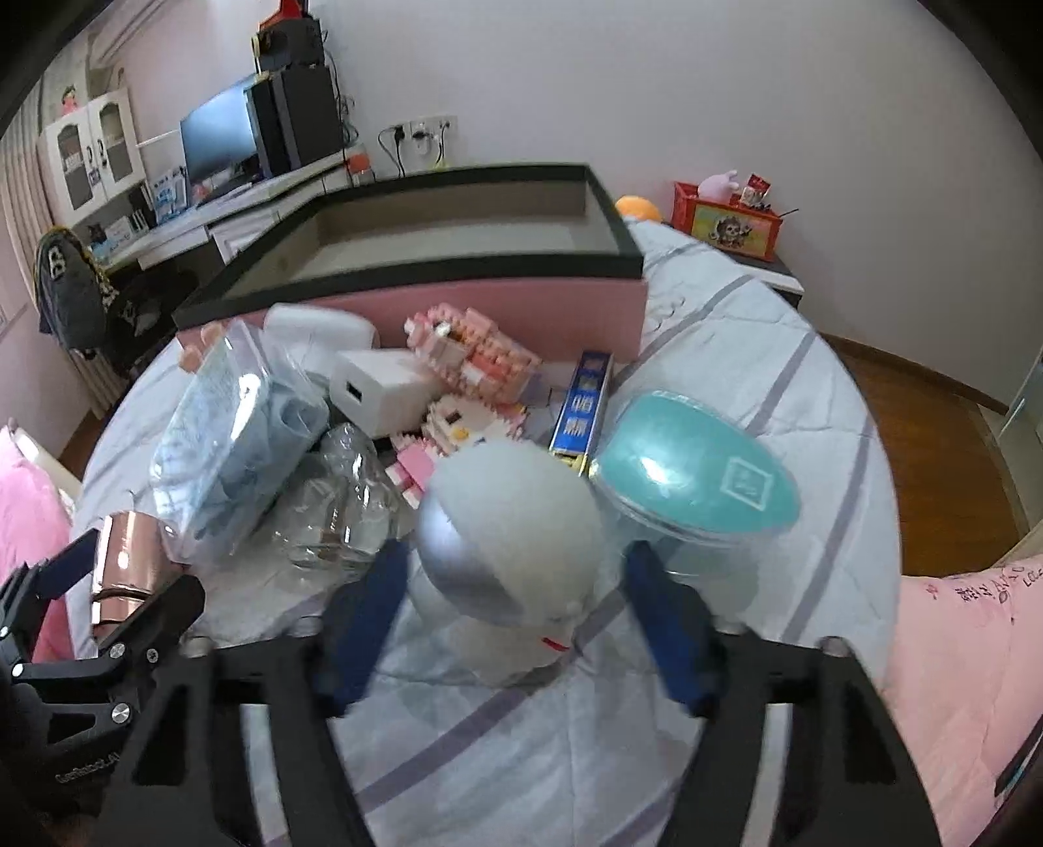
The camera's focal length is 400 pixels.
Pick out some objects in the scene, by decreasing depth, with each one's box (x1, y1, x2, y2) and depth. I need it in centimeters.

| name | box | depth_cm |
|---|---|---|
| red box | [671, 182, 784, 261] | 95.0 |
| pink open box | [175, 165, 647, 363] | 16.0 |
| blue narrow box | [549, 351, 612, 475] | 15.0 |
| pink block toy | [387, 394, 527, 508] | 14.8 |
| white power adapter | [329, 349, 448, 438] | 14.4 |
| pink block toy | [405, 304, 541, 404] | 14.3 |
| teal plastic container | [590, 392, 800, 546] | 11.6 |

